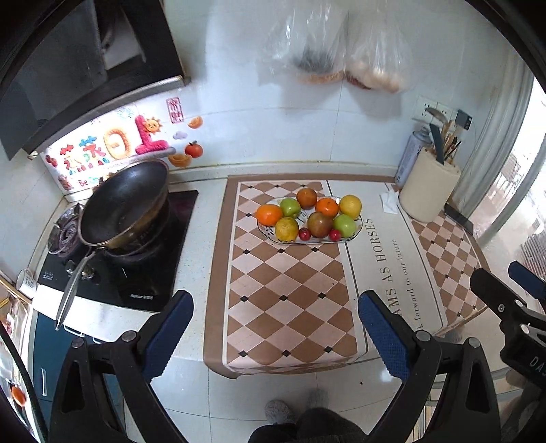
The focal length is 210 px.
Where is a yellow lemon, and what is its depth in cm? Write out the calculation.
Location: (350, 205)
Edge pixels: (340, 200), (361, 211)
Size in the image = sqrt((361 - 340)^2 + (211 - 200)^2) = 24 px
True size ≈ 6.1 cm
Distance from the camera = focal length * true size / size in the image = 210 * 6.1 / 24 = 53.4 cm
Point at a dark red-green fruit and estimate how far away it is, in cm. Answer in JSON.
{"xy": [320, 224], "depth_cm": 47.5}
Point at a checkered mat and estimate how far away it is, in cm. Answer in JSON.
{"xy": [283, 307], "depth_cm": 41.5}
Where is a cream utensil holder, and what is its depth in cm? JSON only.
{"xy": [428, 191], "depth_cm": 47.7}
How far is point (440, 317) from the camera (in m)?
0.367
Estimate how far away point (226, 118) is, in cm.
52.4
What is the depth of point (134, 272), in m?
0.452
